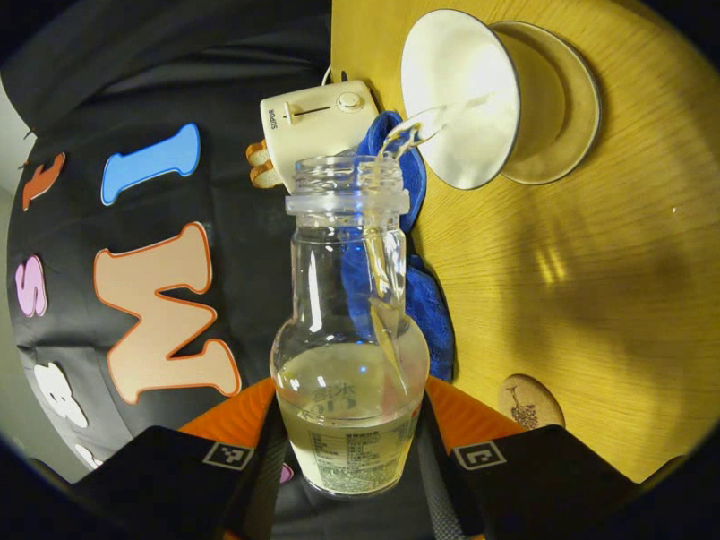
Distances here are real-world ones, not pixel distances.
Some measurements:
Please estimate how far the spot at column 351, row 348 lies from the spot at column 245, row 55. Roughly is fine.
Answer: I get 68 cm.
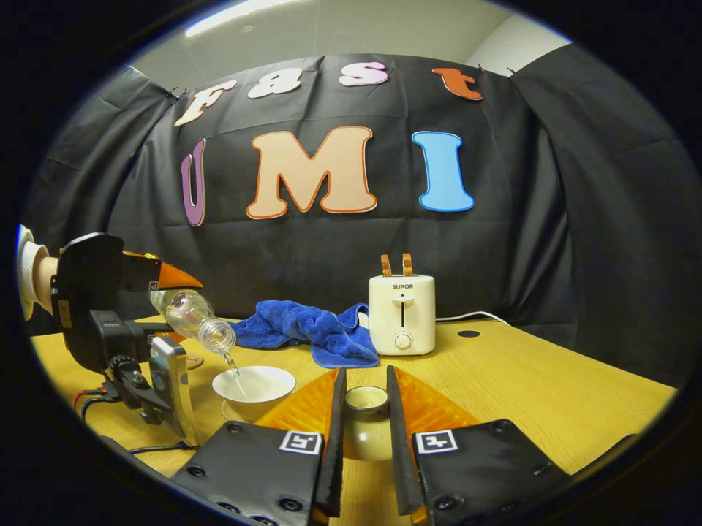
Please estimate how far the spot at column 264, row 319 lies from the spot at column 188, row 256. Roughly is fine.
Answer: I get 47 cm.
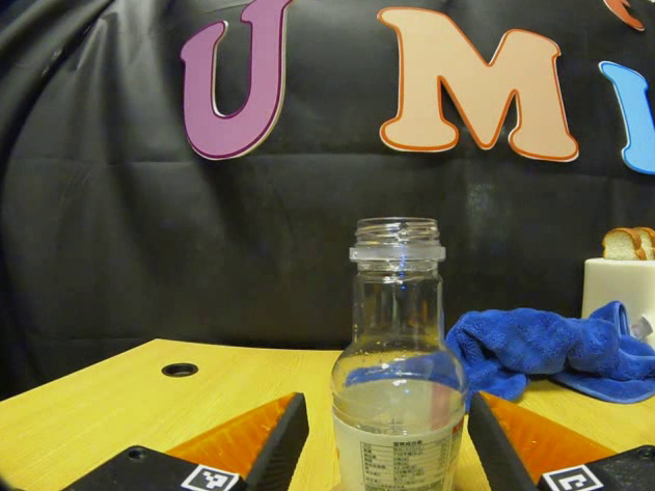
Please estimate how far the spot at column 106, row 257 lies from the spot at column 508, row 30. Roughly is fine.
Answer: I get 86 cm.
